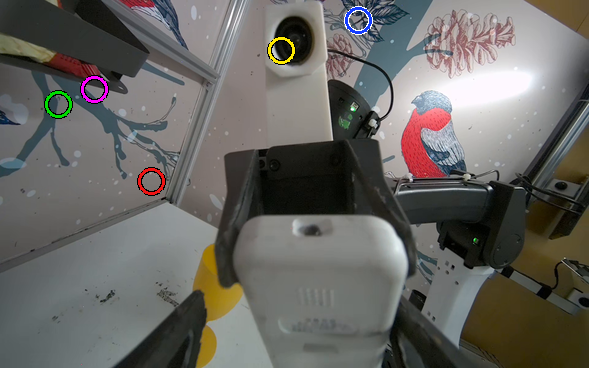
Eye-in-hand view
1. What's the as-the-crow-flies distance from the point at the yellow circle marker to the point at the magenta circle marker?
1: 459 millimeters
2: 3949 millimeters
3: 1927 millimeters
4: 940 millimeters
1
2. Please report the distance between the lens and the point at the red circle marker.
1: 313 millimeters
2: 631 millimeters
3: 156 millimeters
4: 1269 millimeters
2
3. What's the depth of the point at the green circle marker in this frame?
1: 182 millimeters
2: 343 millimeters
2
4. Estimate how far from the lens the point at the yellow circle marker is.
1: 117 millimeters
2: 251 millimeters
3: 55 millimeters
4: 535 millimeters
1
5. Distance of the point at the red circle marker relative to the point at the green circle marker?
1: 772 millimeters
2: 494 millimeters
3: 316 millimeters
3
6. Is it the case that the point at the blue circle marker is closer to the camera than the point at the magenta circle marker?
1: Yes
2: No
2
